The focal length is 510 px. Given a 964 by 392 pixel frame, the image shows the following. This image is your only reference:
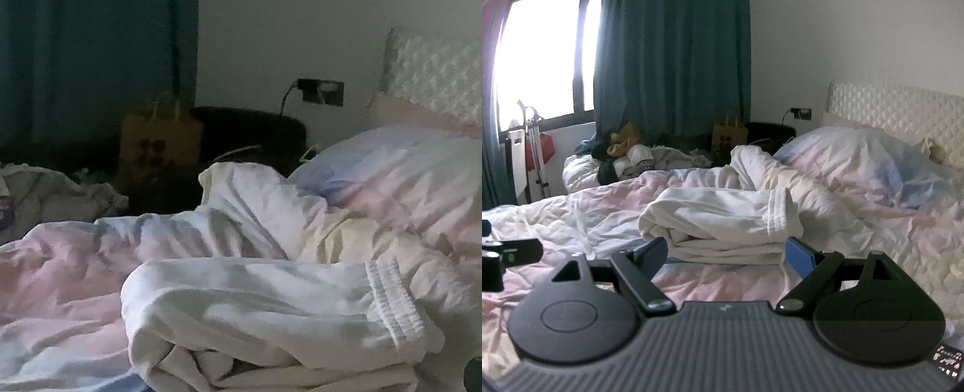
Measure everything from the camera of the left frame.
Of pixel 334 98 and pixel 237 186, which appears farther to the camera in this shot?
pixel 334 98

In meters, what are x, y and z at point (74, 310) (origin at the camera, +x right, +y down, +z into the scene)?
(-0.216, 0.146, 0.618)

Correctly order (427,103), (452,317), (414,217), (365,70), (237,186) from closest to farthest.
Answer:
(452,317), (414,217), (237,186), (427,103), (365,70)

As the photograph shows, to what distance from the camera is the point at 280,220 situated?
0.902 meters

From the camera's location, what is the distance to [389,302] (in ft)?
1.669

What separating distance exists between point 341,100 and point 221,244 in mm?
1151

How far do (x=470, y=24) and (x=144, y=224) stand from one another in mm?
1191

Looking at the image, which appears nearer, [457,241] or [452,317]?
[452,317]

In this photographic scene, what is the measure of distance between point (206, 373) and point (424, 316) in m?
0.229

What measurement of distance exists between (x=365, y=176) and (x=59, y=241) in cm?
58.1

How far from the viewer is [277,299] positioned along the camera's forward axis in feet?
1.801

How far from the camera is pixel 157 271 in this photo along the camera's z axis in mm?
557

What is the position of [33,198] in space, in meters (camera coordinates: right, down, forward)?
(-0.549, -0.005, 1.278)

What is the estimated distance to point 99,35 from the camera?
1929mm

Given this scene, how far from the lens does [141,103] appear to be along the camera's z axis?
2.110m

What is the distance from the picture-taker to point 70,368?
1.660 feet

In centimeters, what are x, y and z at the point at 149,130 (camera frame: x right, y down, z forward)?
(-33.5, -25.3, 188.2)

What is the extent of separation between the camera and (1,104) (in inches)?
65.51

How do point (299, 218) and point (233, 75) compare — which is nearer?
point (299, 218)

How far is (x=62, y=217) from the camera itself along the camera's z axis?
1317 mm

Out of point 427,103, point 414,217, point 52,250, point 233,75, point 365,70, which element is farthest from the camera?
point 233,75

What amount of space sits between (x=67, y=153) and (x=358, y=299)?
1508 millimetres

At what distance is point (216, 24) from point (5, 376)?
1.964 m
